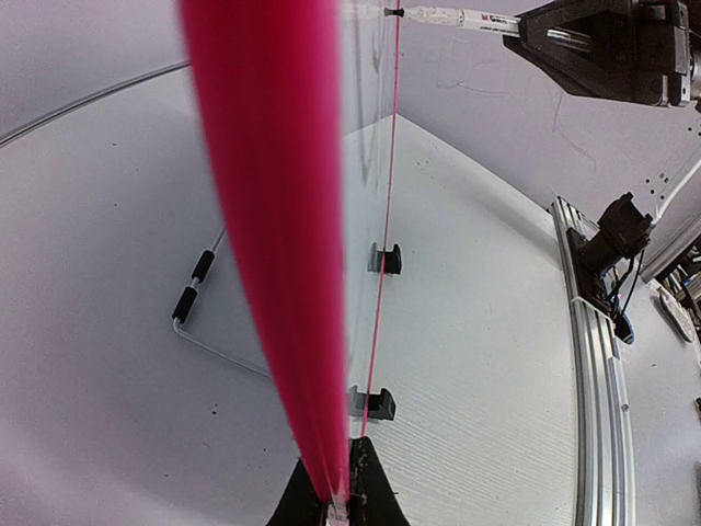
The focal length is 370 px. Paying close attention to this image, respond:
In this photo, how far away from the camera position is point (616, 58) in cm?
14.8

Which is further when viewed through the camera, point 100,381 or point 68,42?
point 68,42

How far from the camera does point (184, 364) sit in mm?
235

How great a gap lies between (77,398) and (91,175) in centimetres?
22.4

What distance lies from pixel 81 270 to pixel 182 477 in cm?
17.4

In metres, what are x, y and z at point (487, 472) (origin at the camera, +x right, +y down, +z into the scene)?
(0.122, 0.180, 0.258)

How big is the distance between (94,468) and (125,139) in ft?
1.10

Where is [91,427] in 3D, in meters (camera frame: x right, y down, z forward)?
(-0.156, 0.107, 0.180)

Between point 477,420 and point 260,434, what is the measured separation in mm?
186

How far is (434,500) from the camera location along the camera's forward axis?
229mm

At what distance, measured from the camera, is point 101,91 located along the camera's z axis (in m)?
0.42

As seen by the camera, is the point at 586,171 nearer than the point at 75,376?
No

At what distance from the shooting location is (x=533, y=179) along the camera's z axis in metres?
0.69

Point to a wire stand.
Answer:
(192, 296)

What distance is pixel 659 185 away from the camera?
0.41m

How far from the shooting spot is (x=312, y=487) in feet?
0.23

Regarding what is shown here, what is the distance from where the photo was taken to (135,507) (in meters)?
0.16

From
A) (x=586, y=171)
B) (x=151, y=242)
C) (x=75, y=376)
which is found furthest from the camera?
(x=586, y=171)
